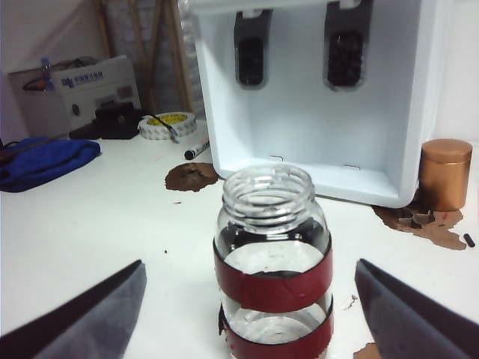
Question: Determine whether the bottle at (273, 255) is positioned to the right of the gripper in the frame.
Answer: yep

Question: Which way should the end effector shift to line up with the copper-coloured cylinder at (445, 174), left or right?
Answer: right

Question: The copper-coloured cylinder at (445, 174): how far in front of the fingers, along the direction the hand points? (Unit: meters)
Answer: 0.241

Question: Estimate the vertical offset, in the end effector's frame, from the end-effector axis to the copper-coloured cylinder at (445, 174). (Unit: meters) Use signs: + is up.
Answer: -0.097

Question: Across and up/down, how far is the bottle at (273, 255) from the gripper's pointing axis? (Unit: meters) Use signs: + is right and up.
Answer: 0.022, -0.030

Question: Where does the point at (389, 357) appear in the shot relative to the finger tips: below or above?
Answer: below

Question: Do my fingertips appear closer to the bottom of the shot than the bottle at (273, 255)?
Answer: yep

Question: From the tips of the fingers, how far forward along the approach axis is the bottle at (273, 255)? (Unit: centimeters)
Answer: 5.3

